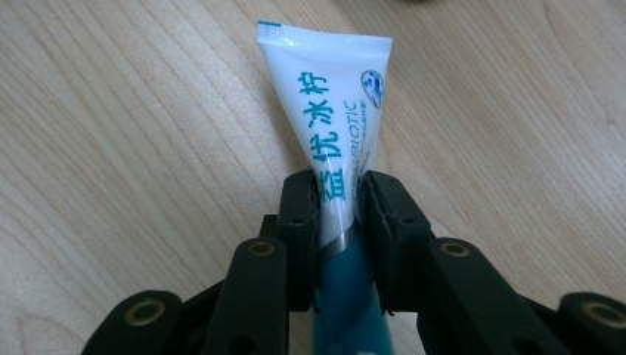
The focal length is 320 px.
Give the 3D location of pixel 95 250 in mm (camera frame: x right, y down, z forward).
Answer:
(-71, 24, 104)

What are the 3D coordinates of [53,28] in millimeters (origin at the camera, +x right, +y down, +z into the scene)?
(-92, -53, 113)

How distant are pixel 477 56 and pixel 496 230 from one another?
71 millimetres

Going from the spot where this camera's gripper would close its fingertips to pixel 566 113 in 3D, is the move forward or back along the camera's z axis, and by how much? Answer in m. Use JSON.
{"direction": "forward", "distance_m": 0.023}

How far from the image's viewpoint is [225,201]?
112 millimetres

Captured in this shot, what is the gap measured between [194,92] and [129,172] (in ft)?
0.117

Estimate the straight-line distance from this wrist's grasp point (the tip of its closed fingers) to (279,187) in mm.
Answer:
21

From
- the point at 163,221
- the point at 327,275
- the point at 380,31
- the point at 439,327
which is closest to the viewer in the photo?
the point at 439,327

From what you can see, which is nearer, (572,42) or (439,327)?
(439,327)

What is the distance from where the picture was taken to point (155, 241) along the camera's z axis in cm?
10.7

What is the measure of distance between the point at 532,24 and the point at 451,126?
6.3cm

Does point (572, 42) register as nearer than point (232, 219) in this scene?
No

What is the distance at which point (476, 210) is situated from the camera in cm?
12.4

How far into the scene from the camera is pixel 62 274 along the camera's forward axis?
10.1cm

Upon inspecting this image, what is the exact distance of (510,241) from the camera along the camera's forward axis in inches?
4.87

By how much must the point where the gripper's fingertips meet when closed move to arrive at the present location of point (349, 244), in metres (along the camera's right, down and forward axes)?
(0.001, 0.011, -0.028)

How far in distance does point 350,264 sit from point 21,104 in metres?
0.121

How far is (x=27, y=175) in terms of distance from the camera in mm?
104

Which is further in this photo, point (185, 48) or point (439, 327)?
point (185, 48)

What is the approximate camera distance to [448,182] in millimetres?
124

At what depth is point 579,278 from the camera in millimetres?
125

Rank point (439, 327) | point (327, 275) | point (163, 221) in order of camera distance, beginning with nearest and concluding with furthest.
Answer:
point (439, 327) < point (327, 275) < point (163, 221)

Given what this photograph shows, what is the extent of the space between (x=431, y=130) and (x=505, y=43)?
5.4 centimetres

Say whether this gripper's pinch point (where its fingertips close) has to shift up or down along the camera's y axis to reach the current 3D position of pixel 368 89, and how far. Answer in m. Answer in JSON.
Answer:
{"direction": "up", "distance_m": 0.031}

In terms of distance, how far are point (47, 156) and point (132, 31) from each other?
5.2 cm

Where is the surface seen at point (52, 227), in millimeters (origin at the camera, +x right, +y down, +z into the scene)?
(-84, 16, 103)

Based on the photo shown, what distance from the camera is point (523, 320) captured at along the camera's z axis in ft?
0.162
